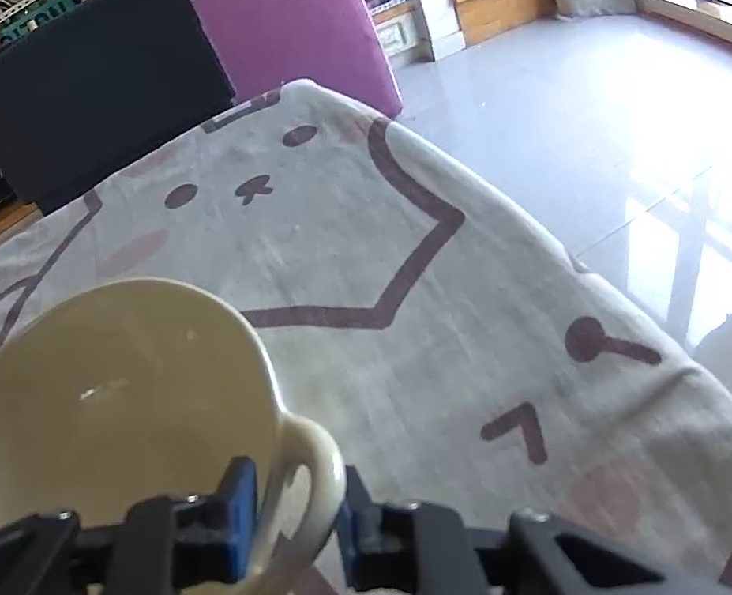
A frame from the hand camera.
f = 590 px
bowl (x, y) - x=115, y=390
the spot at x=361, y=514 depth - 3.9 inches
estimated depth of the spot at x=724, y=121 - 59.9 inches
